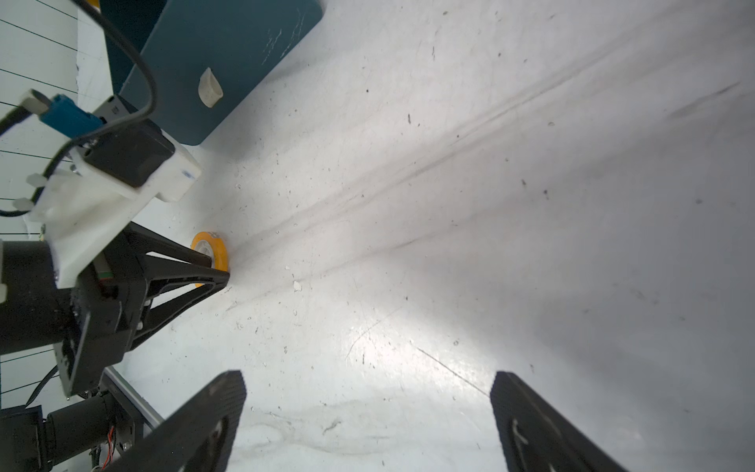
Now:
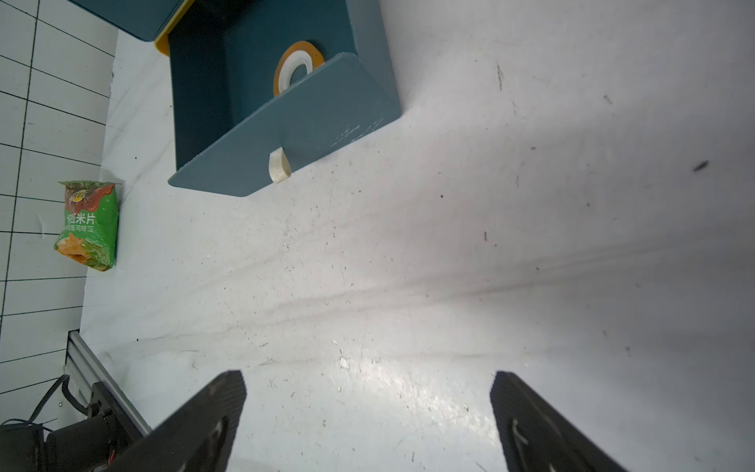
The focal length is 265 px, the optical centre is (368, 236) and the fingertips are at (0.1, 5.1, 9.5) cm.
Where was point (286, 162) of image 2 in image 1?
[216, 84]
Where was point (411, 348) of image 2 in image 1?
[353, 252]
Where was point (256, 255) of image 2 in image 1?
[213, 204]
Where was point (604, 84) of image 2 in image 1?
out of view
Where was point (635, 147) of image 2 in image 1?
out of view
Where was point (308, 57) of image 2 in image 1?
out of view
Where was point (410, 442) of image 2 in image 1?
[359, 346]
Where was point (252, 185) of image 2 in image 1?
[202, 133]
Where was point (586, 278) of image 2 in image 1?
[503, 131]
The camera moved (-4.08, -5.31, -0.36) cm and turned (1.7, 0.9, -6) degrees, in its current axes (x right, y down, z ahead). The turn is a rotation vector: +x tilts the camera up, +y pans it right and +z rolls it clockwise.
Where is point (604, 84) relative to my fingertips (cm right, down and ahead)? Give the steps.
Match in image 1: out of view, so can't triangulate
Depth by eye ≈ 12.7 cm
Right of the camera ≈ 11.4 cm
Down from the camera ≈ -6.8 cm
Offset = (right, down, depth) − fingertips = (11.4, -6.8, 12.7) − (0.1, 5.1, 9.5) = (11.3, -11.9, 3.2) cm
Between the fingers? no
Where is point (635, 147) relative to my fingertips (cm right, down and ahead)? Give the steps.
Match in image 1: out of view, so can't triangulate
Depth by eye ≈ 12.0 cm
Right of the camera ≈ 12.2 cm
Down from the camera ≈ -3.8 cm
Offset = (right, down, depth) − fingertips = (12.2, -3.8, 12.0) − (0.1, 5.1, 9.5) = (12.1, -8.9, 2.5) cm
Between the fingers? no
